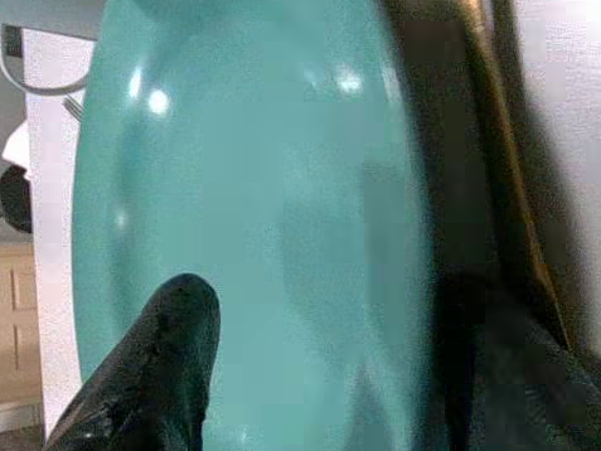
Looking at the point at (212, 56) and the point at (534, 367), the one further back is the point at (212, 56).
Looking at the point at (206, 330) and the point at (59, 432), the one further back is the point at (206, 330).
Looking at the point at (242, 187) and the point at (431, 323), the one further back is the point at (242, 187).
